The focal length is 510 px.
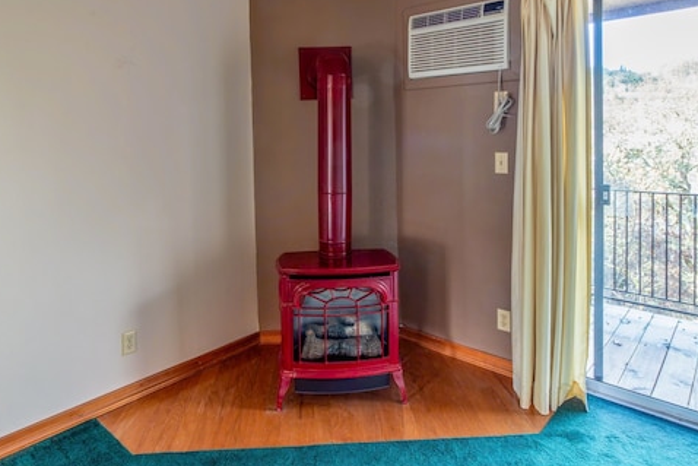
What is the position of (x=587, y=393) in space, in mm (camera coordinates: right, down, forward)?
(1156, 774, 2589)

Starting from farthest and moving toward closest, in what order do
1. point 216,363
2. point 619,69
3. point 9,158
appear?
point 216,363 > point 619,69 > point 9,158

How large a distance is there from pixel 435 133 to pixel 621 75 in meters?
0.94

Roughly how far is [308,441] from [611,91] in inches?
81.5

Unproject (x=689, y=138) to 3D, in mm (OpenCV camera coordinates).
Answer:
(1591, -447, 2438)

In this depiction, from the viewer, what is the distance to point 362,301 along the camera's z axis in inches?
95.5

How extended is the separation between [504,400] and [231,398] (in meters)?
1.32

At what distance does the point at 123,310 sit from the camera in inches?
96.9

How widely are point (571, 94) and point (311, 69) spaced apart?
1317 millimetres

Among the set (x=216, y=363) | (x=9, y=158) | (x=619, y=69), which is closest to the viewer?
(x=9, y=158)

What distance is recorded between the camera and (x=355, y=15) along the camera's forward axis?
2.95 metres

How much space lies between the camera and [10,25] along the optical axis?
1929mm

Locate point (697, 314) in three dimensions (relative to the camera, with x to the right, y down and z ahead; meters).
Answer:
(2.02, 0.47, 3.09)

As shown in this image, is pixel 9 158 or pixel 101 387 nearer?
pixel 9 158

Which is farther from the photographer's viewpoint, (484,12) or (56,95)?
(484,12)

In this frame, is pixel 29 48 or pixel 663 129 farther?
pixel 663 129

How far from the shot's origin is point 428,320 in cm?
313

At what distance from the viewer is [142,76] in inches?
94.7

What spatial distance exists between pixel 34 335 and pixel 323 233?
1349mm

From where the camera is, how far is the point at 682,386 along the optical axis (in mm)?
2554

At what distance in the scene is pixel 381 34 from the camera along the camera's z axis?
2.99 meters

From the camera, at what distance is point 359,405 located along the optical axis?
8.18ft

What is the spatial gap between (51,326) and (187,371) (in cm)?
79
